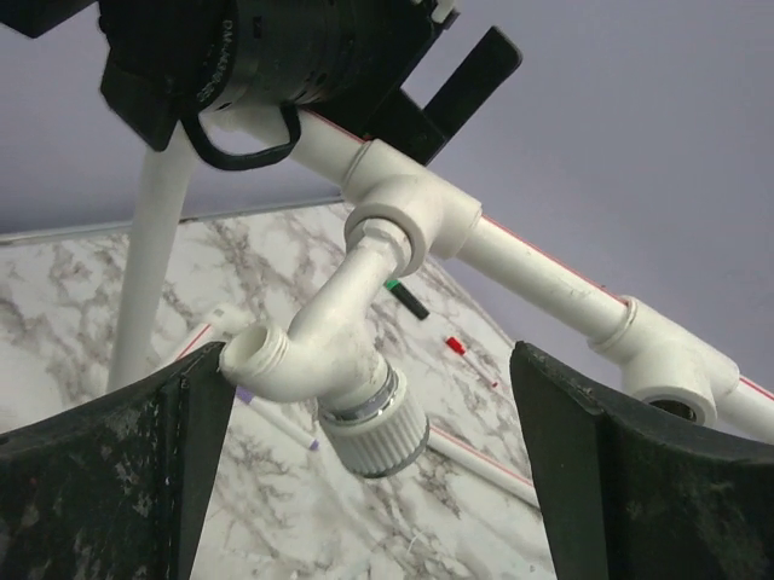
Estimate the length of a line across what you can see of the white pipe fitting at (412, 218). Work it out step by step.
Physical span ≈ 6.2 cm
Endpoints: (346, 177), (458, 248)
Span in pixels = √((458 − 346)² + (248 − 177)²) = 133 px
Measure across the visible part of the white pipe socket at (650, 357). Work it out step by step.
Physical span ≈ 6.0 cm
Endpoints: (612, 334), (720, 400)
Span in pixels = √((720 − 612)² + (400 − 334)²) = 127 px
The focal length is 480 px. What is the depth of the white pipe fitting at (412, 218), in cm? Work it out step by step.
Distance from the camera = focal length × physical span / span in pixels = 480 × 6.2 / 133 = 22.4 cm
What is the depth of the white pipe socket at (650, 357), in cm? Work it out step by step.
Distance from the camera = focal length × physical span / span in pixels = 480 × 6.0 / 127 = 22.7 cm
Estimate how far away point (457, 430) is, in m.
0.654
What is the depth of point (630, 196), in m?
0.673
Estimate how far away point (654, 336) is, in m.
0.224
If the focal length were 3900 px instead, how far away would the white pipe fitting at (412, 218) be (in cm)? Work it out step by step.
Distance from the camera = focal length × physical span / span in pixels = 3900 × 6.2 / 133 = 181.8 cm
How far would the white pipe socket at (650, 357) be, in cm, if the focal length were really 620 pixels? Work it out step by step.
Distance from the camera = focal length × physical span / span in pixels = 620 × 6.0 / 127 = 29.3 cm
